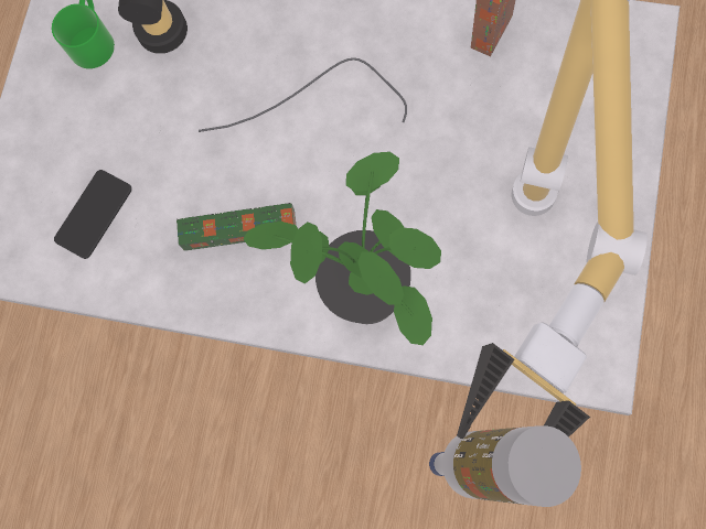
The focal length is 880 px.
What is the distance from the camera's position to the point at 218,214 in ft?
4.702

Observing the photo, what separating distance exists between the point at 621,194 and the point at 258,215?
612mm

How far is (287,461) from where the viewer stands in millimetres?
2279

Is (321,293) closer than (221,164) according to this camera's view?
Yes

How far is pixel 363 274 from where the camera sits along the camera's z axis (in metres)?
1.117

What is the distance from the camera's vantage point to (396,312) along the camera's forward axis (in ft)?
3.651

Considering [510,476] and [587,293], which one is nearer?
[510,476]

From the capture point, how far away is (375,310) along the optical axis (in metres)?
1.285

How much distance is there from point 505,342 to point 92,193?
736mm

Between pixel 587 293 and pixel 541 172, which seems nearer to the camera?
pixel 587 293

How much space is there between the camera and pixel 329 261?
1.308 metres

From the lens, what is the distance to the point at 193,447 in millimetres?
2304

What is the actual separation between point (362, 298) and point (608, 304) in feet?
1.327

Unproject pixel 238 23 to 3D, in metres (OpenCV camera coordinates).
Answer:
(-0.204, -0.430, 1.561)

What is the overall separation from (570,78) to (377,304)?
1.374 ft

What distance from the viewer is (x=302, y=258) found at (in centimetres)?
108.6

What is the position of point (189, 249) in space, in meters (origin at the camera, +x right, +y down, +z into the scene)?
(-0.273, -0.025, 1.459)
